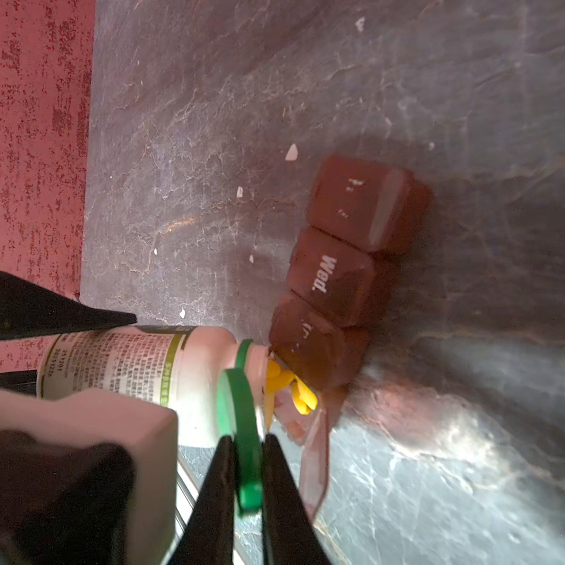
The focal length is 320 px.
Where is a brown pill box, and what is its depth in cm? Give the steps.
Pixel: (370, 198)
Opposite edges: (314, 184), (420, 223)
Size in pixels = √((420 - 314)² + (223 - 184)²) = 113 px
True size ≈ 4.2 cm
Depth = focal length · true size / size in pixels = 320 · 4.2 / 113 = 11.9 cm
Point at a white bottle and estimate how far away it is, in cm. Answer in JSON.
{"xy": [163, 366], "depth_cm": 13.2}
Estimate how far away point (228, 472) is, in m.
0.078
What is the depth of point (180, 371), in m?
0.130
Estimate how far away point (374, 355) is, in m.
0.137
